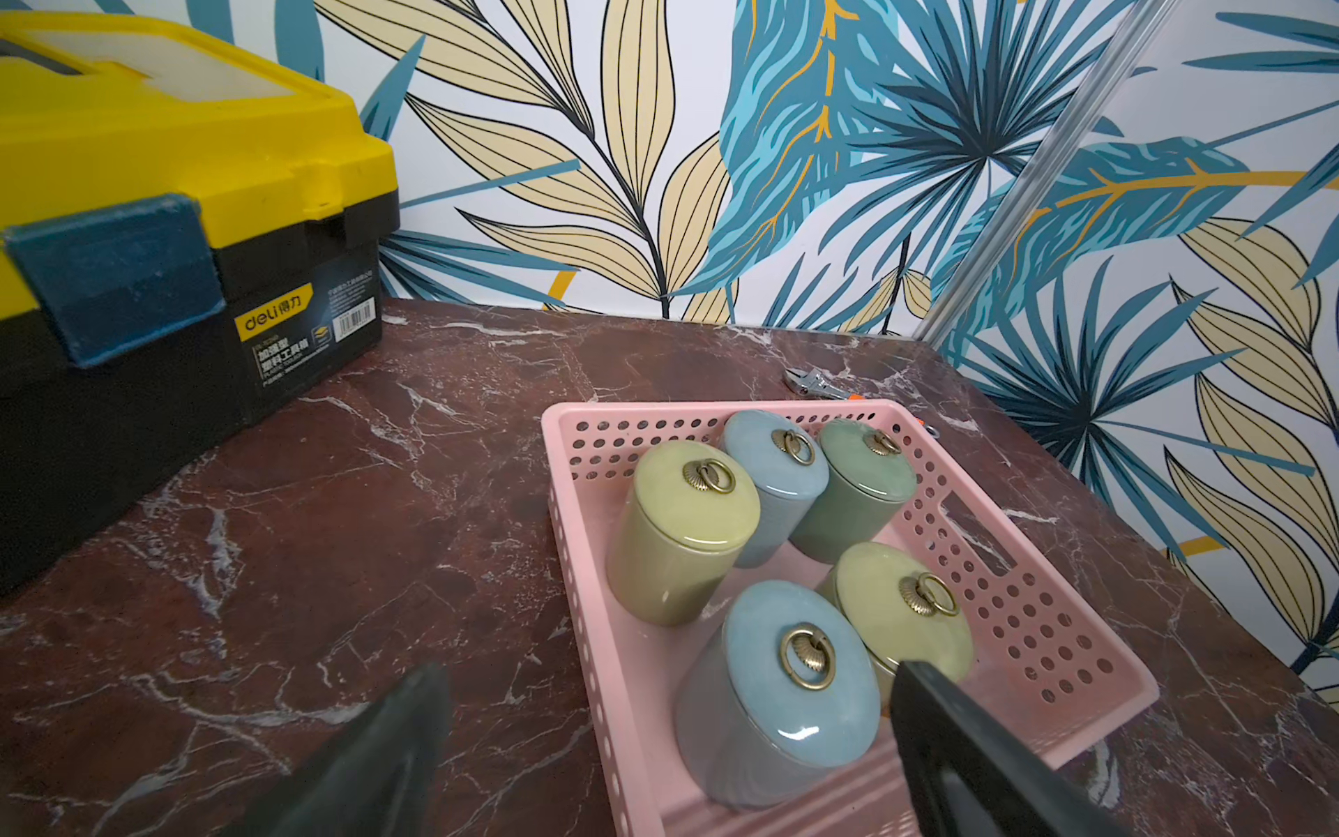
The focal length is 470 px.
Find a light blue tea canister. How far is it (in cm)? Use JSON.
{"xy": [778, 692], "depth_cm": 20.2}
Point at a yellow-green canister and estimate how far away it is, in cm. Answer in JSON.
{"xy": [690, 510], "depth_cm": 26.1}
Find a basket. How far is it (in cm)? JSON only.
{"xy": [1057, 678], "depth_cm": 32.8}
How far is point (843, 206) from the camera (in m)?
0.643
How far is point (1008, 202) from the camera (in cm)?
74.0
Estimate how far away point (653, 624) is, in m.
0.304
